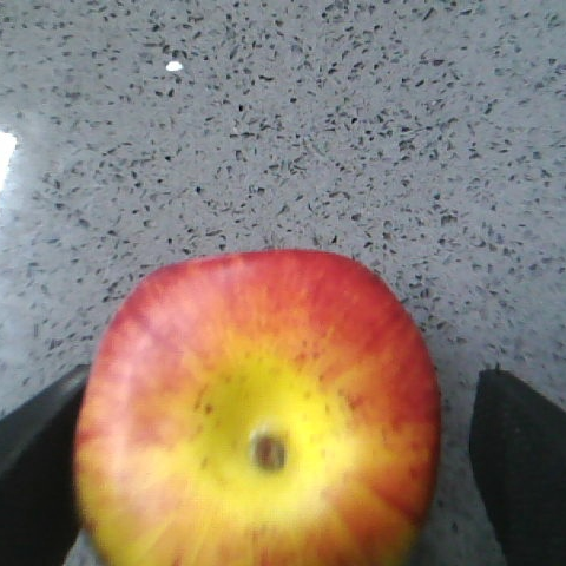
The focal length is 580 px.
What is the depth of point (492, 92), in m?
0.179
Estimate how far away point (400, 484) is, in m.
0.094
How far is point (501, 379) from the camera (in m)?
0.110
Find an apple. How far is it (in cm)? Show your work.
Location: (258, 425)
Endpoints: (81, 407), (439, 407)
Span in pixels = 439 - 81 = 358 px
Actual span ≈ 6.0 cm
Depth = focal length · actual span / span in pixels = 580 · 6.0 / 358 = 9.7 cm
